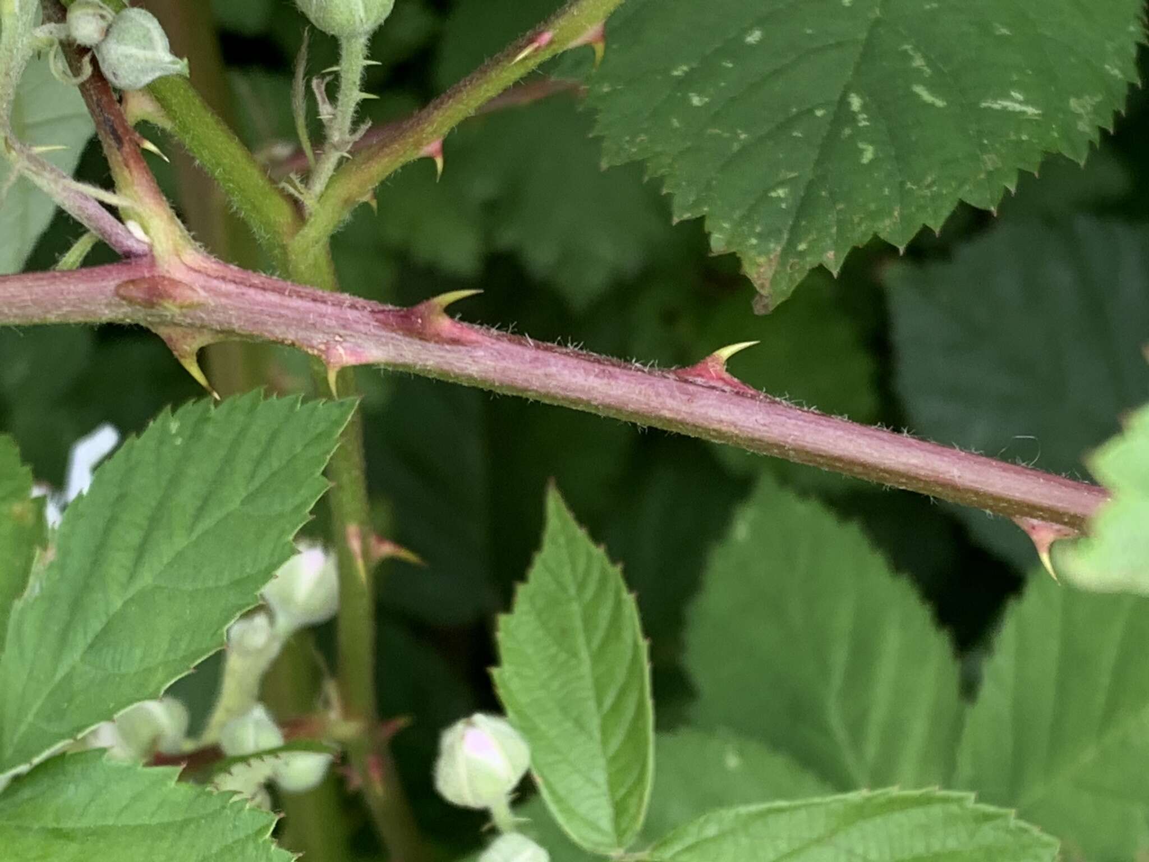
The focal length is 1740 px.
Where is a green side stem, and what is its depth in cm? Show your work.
Pixel: (343, 110)
Opposite edges: (317, 196), (361, 36)
Size in pixels = √((361 − 317)² + (196 − 36)²) = 166 px
Real size ≈ 1.3 cm
Distance = focal length × real size ÷ size in pixels = 1740 × 1.3 ÷ 166 = 13.6 cm
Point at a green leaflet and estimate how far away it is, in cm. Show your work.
Pixel: (822, 650)
Opposite edges: (727, 535), (937, 783)
Size in pixels = √((937 − 727)² + (783 − 535)²) = 325 px
Real size ≈ 4.1 cm
Distance = focal length × real size ÷ size in pixels = 1740 × 4.1 ÷ 325 = 22.0 cm
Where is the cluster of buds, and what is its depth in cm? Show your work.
Pixel: (272, 630)
Opposite edges: (203, 740), (325, 552)
Size in pixels = √((325 − 203)² + (740 − 552)²) = 224 px
Real size ≈ 2.2 cm
Distance = focal length × real size ÷ size in pixels = 1740 × 2.2 ÷ 224 = 17.1 cm
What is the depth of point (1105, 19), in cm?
17.2
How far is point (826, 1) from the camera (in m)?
0.173
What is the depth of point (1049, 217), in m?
0.278
